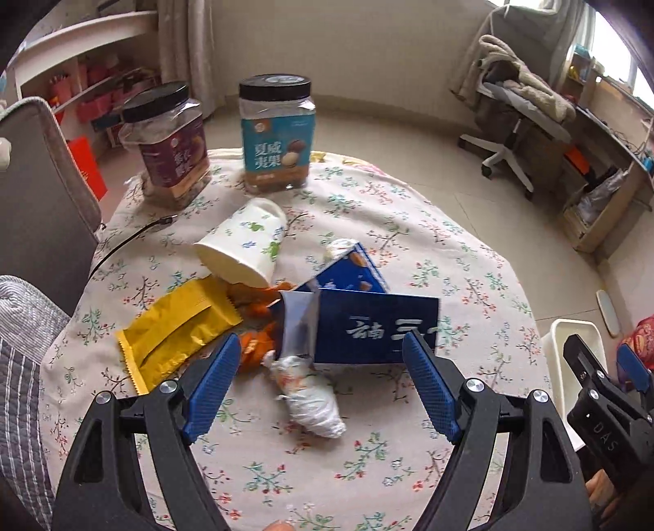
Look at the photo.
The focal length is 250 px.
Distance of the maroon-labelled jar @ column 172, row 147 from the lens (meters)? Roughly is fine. 0.24
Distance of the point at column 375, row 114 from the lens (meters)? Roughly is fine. 1.32
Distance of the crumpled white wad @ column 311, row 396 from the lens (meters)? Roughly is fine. 0.18
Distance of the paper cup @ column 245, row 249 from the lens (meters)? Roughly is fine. 0.22
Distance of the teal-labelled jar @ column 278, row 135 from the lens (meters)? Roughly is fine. 0.28
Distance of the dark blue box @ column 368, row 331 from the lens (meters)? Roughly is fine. 0.18
